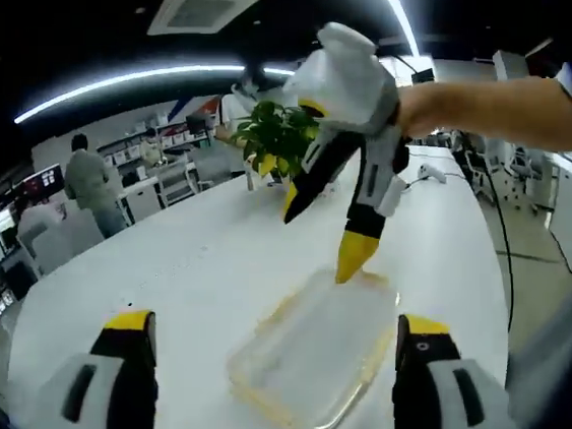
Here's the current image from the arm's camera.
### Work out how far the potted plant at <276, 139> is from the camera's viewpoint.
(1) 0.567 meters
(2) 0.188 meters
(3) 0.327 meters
1

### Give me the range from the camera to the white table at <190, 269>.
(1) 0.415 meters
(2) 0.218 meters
1

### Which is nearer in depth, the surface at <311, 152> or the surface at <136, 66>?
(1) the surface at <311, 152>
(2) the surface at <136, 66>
1

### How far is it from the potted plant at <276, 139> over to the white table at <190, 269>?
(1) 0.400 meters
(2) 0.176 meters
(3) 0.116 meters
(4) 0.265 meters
1

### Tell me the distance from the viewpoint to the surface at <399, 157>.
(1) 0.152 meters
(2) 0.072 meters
1

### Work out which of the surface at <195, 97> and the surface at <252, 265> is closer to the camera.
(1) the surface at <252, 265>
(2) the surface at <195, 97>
1

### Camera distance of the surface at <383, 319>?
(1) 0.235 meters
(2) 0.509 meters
1

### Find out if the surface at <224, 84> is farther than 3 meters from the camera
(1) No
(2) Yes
2

